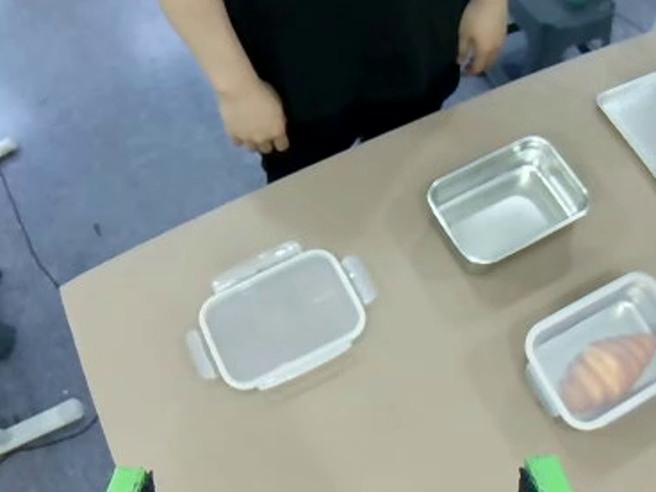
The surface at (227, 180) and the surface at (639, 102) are 1.30 metres apart.
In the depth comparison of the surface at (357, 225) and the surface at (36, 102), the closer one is the surface at (357, 225).
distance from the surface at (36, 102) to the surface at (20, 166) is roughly 0.28 metres
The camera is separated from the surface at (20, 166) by 2.04 metres.
